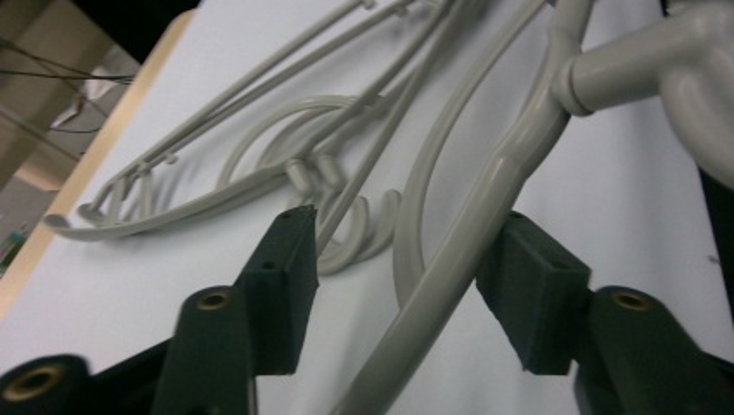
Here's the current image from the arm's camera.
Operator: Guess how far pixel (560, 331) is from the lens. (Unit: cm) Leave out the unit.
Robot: 7.4
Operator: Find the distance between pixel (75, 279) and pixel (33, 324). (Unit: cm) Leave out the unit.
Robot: 4.5
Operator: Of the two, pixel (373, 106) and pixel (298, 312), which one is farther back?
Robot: pixel (373, 106)
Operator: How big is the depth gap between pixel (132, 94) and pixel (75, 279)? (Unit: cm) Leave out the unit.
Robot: 18.9
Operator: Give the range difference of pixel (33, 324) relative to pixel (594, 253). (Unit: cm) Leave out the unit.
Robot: 13.1
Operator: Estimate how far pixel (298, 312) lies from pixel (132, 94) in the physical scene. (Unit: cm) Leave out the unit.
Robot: 55.4
